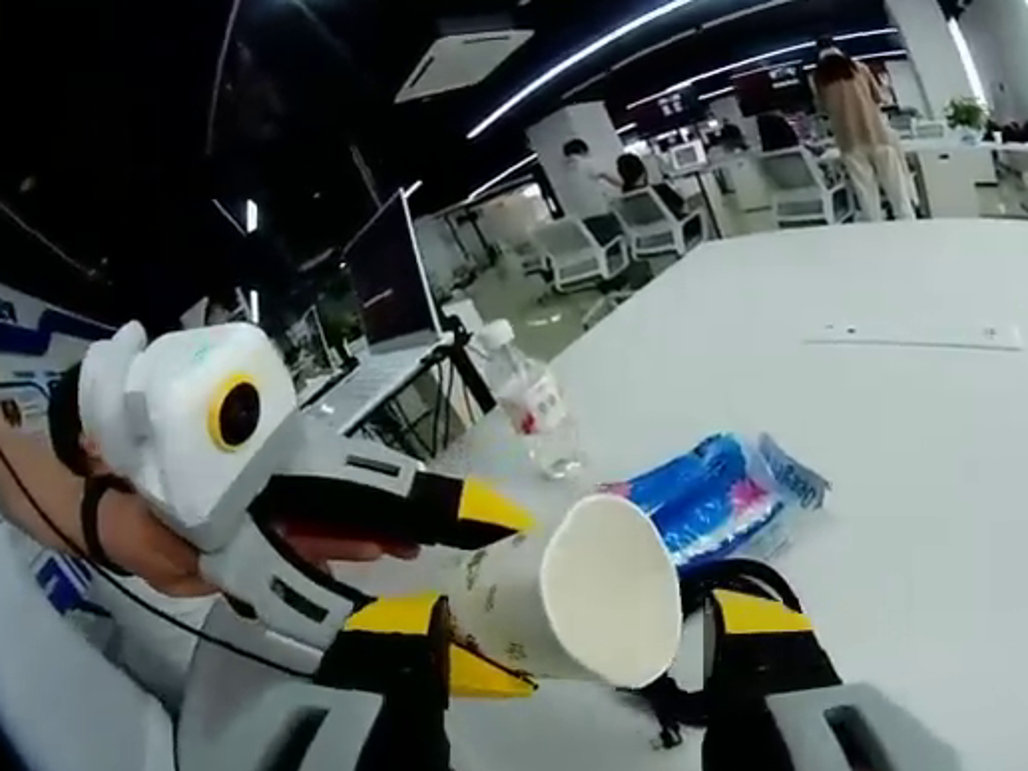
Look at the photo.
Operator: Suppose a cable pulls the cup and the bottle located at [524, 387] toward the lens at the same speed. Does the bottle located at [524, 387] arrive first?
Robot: No.
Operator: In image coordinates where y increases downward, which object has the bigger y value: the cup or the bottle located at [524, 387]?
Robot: The cup.
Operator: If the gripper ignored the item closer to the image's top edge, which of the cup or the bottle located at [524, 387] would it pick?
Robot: The cup.
